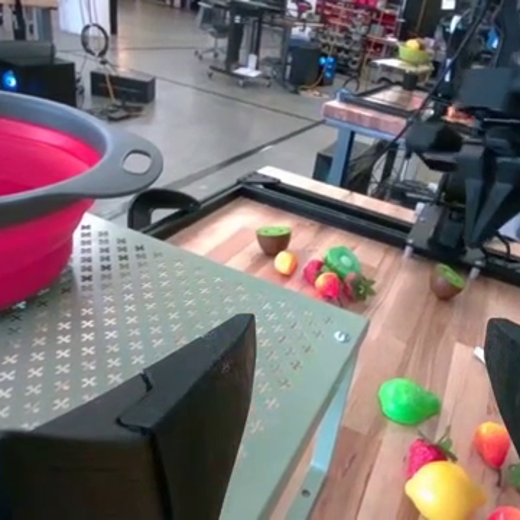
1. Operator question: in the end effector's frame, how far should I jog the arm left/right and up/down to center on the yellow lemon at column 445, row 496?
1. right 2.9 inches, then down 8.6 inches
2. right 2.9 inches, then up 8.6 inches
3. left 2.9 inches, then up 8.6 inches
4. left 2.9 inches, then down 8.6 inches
1.
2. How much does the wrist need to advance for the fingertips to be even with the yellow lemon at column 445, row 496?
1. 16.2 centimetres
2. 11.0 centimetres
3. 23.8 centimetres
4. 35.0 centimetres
1.
